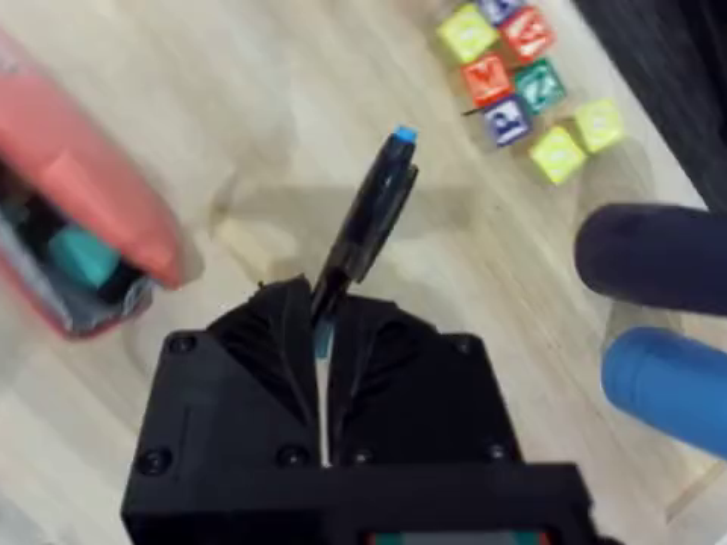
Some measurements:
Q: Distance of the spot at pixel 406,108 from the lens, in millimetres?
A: 400 millimetres
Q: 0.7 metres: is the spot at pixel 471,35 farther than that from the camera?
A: no
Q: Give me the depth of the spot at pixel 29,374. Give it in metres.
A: 0.366 metres
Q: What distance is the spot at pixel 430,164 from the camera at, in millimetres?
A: 409 millimetres
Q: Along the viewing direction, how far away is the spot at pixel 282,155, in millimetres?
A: 384 millimetres
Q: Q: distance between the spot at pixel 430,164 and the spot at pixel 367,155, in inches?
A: 1.9 inches
